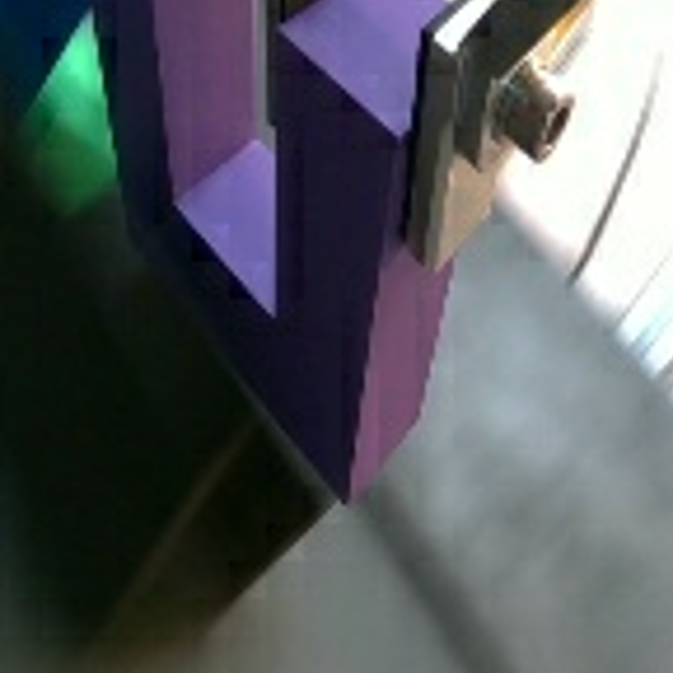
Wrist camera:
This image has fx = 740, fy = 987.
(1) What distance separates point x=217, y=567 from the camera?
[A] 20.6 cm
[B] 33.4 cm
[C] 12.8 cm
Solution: A
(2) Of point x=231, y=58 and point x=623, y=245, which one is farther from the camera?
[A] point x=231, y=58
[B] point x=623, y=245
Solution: B
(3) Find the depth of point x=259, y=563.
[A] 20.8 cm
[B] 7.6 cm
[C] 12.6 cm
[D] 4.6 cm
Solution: A
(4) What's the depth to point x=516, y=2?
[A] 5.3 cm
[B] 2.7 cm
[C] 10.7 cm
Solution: C
